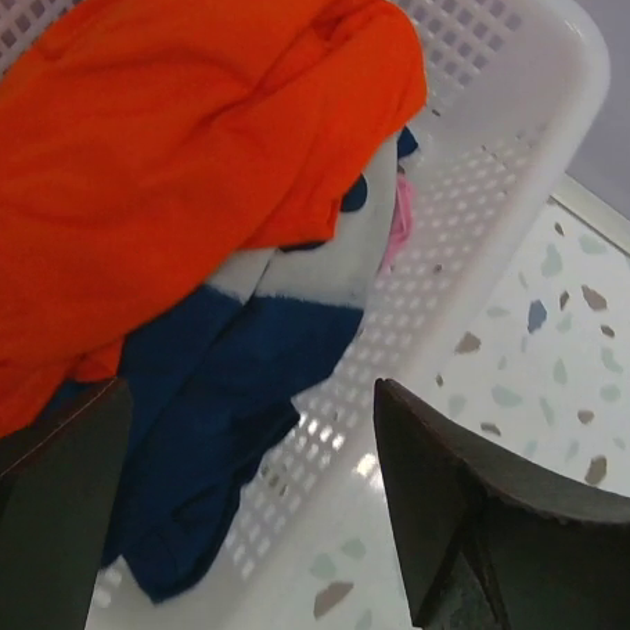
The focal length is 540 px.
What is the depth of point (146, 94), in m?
0.232
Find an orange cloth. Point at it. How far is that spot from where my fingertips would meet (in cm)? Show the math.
Where the fingertips would meet: at (250, 391), depth ≈ 14.8 cm
Orange cloth: at (195, 118), depth ≈ 23.2 cm
Forward = object depth - fingertip depth = 23.2 - 14.8 = 8.4 cm
Right of the fingertips ≈ -2.8 cm
Down from the fingertips ≈ -10.4 cm
Straight-line distance = √(forward² + right² + down²) = √(8.4² + (-2.8)² + (-10.4)²) = 13.7 cm
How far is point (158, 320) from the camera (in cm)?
24.2
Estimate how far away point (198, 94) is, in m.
0.234
